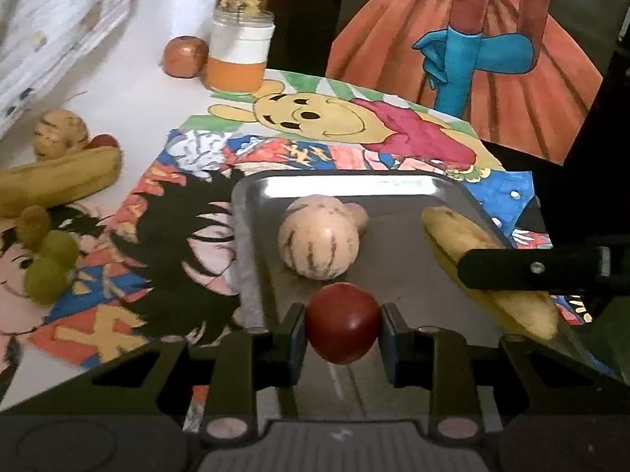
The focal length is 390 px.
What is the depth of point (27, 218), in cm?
18.8
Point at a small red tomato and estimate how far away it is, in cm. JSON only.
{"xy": [343, 322], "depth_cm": 13.1}
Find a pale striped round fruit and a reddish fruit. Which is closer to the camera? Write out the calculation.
Pale striped round fruit: at (315, 237), depth ~ 22.3 cm
Reddish fruit: at (185, 57), depth ~ 46.3 cm
Compare the depths: 22.3 < 46.3
Closer to the camera: pale striped round fruit
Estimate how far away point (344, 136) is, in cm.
42.8
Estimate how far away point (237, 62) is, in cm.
44.3
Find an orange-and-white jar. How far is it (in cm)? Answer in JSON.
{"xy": [238, 50], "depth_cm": 43.3}
